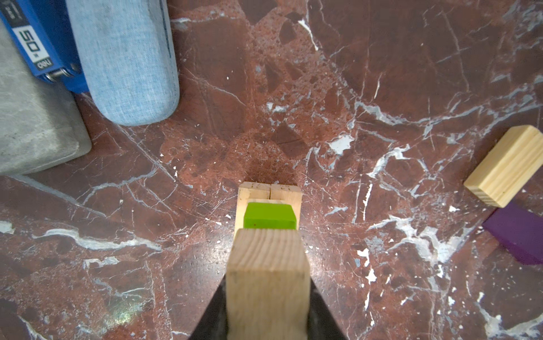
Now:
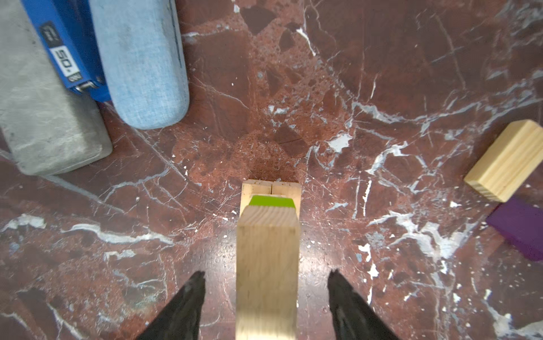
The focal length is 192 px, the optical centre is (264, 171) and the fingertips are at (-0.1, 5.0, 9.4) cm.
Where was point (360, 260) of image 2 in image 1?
[358, 265]
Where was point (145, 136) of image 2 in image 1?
[130, 133]
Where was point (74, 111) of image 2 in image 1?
[44, 103]
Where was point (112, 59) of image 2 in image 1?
[89, 44]
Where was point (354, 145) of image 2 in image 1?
[356, 147]
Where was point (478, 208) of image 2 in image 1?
[476, 212]
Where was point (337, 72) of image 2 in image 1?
[341, 69]
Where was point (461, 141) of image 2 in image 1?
[463, 145]
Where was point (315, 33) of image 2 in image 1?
[318, 25]
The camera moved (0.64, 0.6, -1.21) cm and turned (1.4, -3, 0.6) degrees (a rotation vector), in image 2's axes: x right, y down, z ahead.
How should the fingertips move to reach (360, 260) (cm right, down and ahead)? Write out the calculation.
Match in image 1: (358, 265)
Lens distortion: small
Without the rotation = (358, 265) rotated by (-1.4, 3, -0.6) degrees = (373, 273)
Parallax in x = 373 - 360 = 13 px
Pixels from centre = 373 - 264 = 109 px
Depth = (focal length * move right - pixels from centre * move ahead) / parallax = (192 * 0.64 - 109 * (-1.21)) / 13 = (122.88 - (-131.89)) / 13 = 254.77 / 13 = 19.6 cm
Right of the camera ~ 9.9 cm
Down from the camera ~ 8.6 cm
Offset = (right, down, depth) - fingertips = (9.9, 8.6, 19.6) - (-0.1, 5.0, 9.4) = (10.0, 3.6, 10.2) cm
Between the fingers? no
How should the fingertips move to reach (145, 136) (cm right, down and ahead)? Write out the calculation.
Match in image 1: (130, 133)
Lens distortion: small
Without the rotation = (130, 133) rotated by (-1.4, 3, -0.6) degrees = (145, 140)
Parallax in y = 140 - 136 = 4 px, too small to triangulate
Depth ~ 19.3 cm
Right of the camera ~ -11.9 cm
Down from the camera ~ -3.3 cm
Offset = (right, down, depth) - fingertips = (-11.9, -3.3, 19.3) - (-0.1, 5.0, 9.4) = (-11.8, -8.3, 9.9) cm
Between the fingers? no
